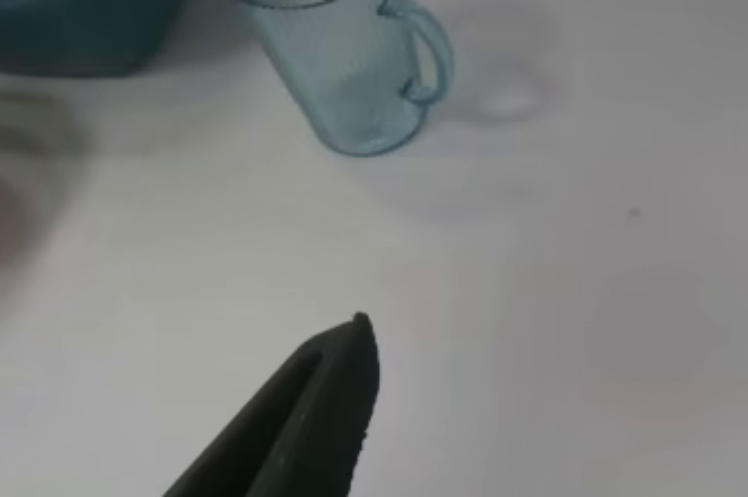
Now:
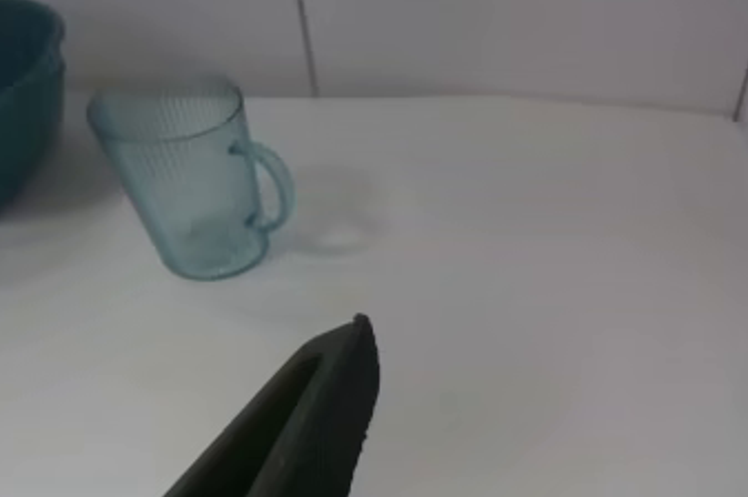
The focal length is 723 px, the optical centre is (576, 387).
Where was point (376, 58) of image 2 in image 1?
out of view
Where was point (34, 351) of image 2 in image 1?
[189, 238]
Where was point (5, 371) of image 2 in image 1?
[163, 261]
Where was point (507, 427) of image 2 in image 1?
[688, 376]
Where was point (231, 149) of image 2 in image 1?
[381, 10]
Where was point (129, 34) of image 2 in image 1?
out of view
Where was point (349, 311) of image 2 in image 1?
[514, 206]
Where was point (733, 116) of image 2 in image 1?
out of view
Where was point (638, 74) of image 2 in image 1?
out of view
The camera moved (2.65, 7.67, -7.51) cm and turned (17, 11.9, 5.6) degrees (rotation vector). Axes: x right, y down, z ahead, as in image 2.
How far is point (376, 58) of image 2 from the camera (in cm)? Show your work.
Same point in image 1: out of view, so can't triangulate
Depth: about 63.9 cm
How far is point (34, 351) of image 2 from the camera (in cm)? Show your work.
Same point in image 1: (189, 238)
Lens distortion: too large to triangulate
Depth: about 43.0 cm
